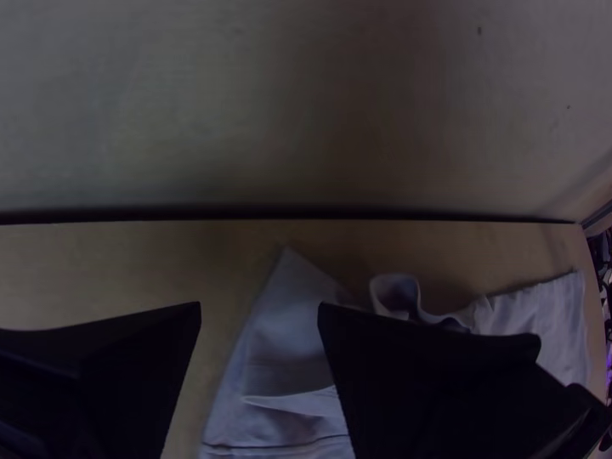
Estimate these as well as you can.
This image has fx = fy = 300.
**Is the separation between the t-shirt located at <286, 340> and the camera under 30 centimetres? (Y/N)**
Y

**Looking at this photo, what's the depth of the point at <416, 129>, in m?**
0.155 metres

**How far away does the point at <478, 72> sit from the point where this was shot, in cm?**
11.9 centimetres

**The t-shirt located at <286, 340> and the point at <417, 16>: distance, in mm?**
154 millimetres

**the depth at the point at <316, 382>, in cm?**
11.9 centimetres

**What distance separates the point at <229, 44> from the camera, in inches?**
3.5 inches

